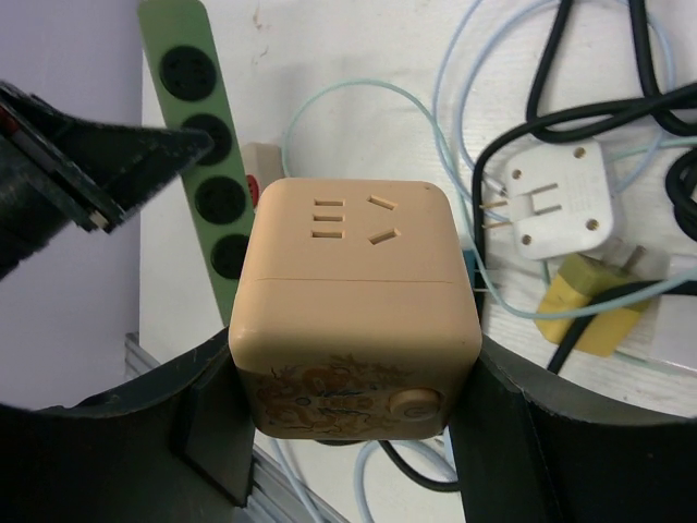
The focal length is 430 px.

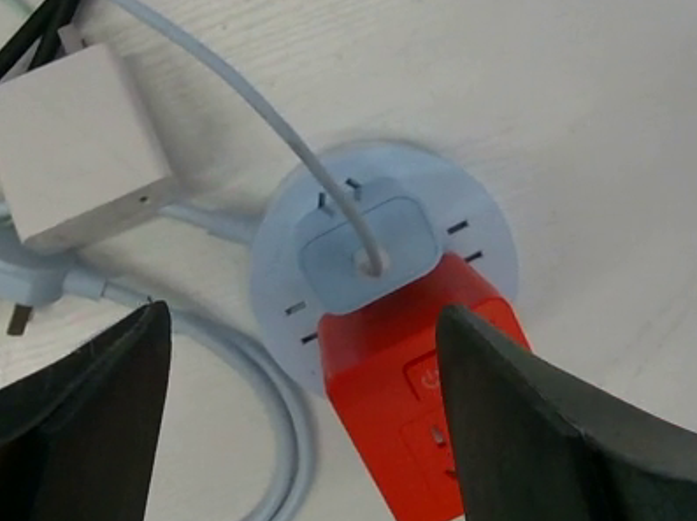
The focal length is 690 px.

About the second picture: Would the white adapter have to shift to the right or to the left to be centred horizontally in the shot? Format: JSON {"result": "right"}
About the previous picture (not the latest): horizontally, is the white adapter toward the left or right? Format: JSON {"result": "right"}
